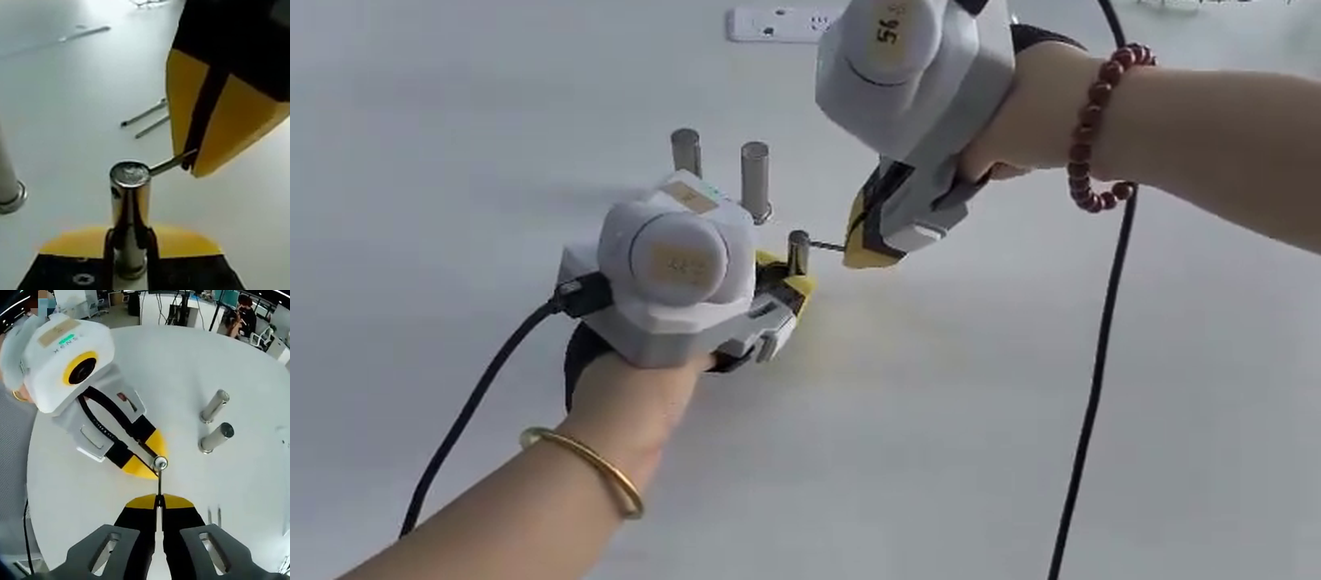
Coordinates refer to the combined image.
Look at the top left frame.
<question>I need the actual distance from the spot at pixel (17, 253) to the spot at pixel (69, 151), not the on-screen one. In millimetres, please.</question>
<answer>around 86 mm</answer>
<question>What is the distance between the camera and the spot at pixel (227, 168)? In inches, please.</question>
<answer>around 7.6 in</answer>
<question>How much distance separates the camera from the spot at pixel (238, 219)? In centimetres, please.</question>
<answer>around 15.8 cm</answer>
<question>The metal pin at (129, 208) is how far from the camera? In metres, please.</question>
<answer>around 0.098 m</answer>
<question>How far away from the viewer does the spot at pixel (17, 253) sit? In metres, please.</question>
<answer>around 0.132 m</answer>
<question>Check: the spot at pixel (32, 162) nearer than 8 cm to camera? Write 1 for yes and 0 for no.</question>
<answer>0</answer>
